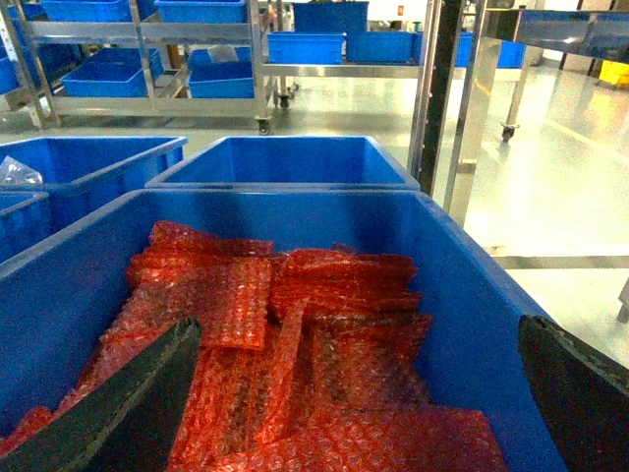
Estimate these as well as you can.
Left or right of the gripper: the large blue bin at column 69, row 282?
left

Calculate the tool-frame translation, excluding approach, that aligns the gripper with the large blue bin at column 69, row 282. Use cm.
left 21.8, down 11.7

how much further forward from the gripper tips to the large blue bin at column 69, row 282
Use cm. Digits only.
18.2

